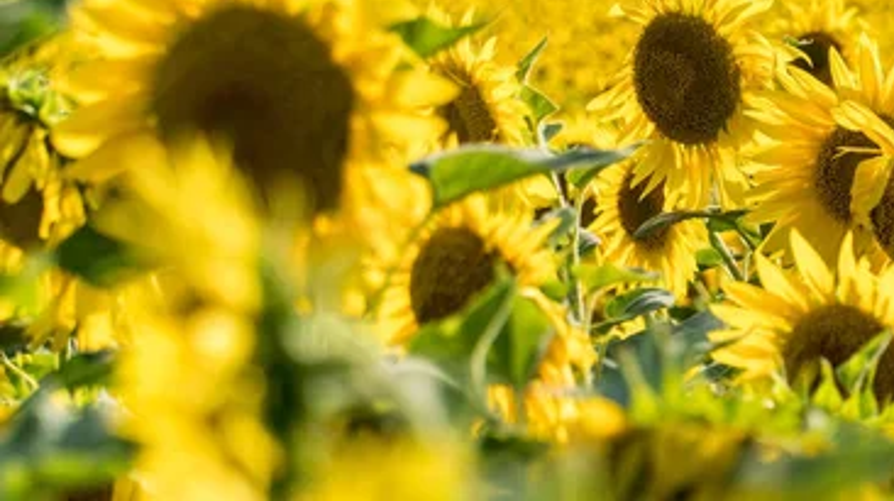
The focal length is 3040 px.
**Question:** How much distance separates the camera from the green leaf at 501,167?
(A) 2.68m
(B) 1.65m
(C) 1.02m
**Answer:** (B)

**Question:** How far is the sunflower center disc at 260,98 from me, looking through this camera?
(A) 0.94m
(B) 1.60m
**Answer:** (B)

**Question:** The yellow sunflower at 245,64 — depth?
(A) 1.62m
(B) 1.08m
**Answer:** (A)

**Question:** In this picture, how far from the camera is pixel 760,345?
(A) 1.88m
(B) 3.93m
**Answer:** (A)

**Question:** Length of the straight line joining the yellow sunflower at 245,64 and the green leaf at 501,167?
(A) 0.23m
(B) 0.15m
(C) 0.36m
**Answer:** (B)

